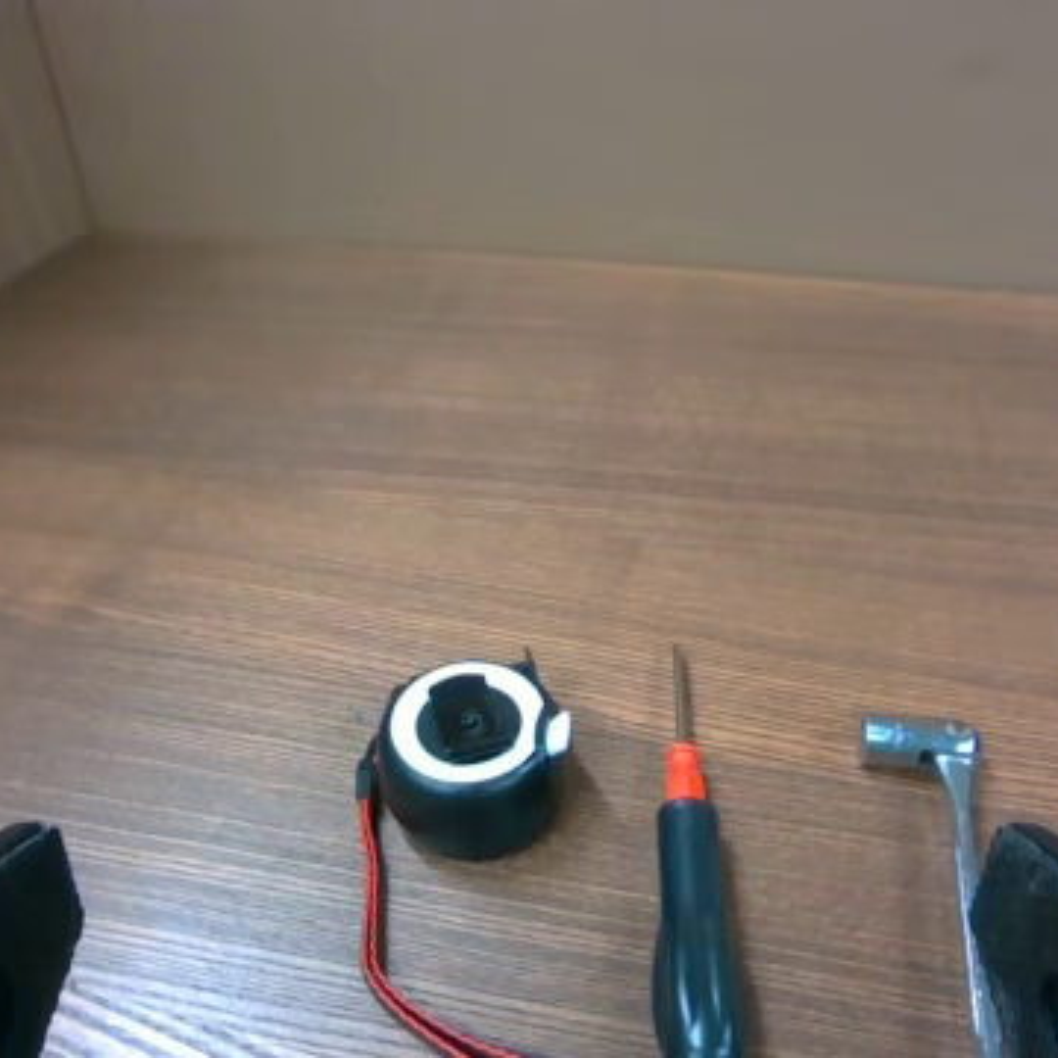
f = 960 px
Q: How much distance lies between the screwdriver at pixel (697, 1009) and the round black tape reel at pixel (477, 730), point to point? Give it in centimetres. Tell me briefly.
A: Approximately 9.4 cm.
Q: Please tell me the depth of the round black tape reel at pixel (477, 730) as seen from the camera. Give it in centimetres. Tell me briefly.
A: Estimated at 27.3 cm.
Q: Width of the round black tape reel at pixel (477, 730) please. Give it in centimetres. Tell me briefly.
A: Probably around 5.1 cm.
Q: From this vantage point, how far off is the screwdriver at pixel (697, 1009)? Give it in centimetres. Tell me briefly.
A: The depth is 21.8 cm.
